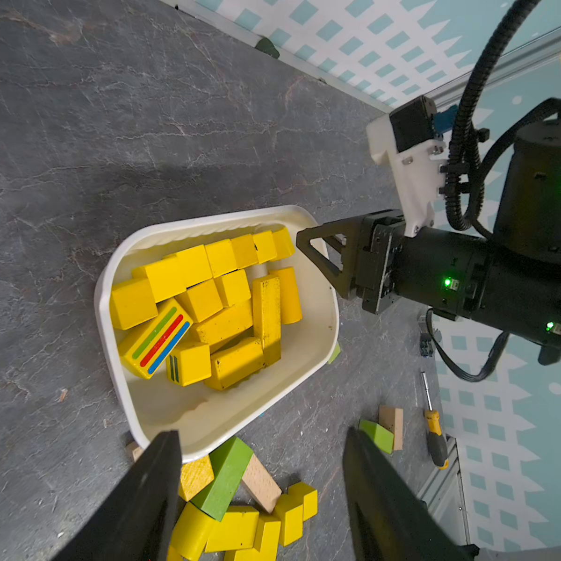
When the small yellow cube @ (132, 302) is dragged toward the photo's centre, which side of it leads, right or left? Right
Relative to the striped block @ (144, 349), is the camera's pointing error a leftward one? No
